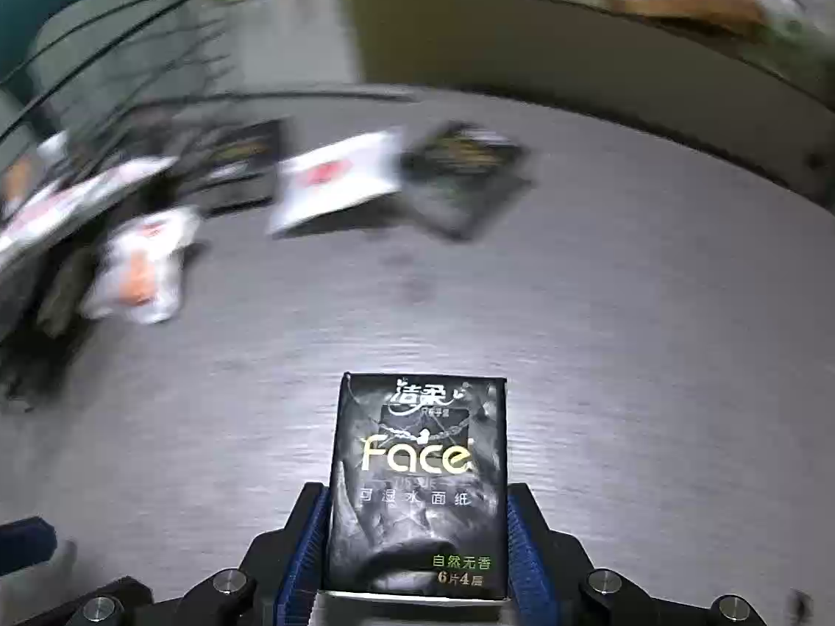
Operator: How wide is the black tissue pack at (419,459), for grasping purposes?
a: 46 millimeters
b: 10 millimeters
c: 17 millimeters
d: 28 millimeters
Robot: a
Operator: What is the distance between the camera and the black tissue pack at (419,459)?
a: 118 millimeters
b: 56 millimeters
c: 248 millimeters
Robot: a
